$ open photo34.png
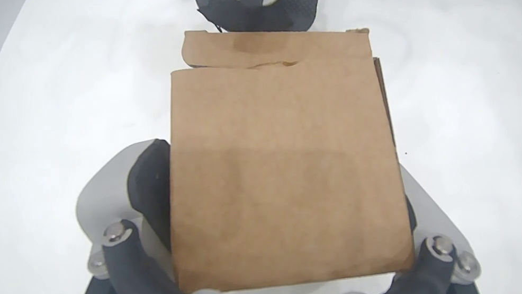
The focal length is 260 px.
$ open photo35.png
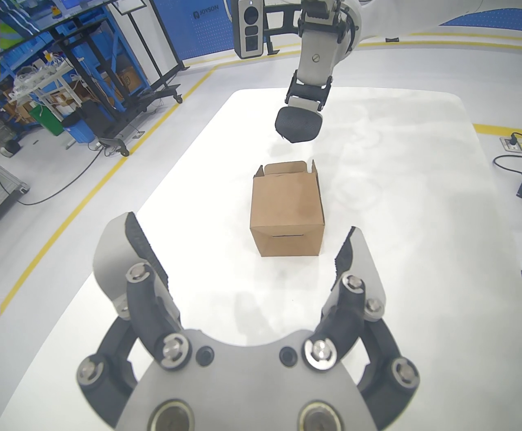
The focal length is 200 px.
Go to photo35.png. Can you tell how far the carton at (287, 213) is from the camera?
22.4 cm

